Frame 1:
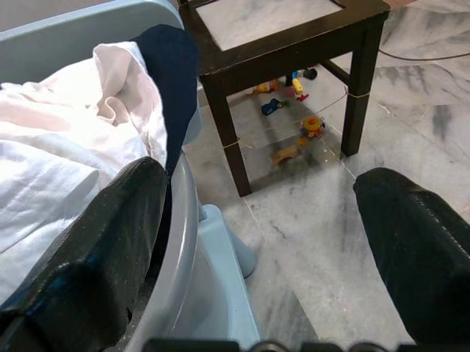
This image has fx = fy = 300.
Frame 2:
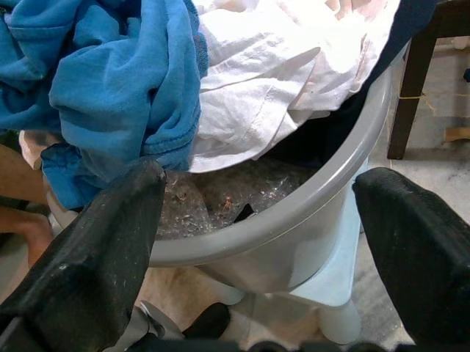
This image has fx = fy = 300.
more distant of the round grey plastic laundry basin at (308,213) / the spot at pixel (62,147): spot at pixel (62,147)
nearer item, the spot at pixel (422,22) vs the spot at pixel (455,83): spot at pixel (422,22)
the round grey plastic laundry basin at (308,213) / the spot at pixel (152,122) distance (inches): 4.0
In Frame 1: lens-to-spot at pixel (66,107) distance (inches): 8.6
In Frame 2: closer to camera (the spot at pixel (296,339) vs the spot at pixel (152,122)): spot at pixel (152,122)
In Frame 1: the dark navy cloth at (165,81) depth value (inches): 8.6
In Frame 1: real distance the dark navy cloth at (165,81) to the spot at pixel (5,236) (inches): 5.4
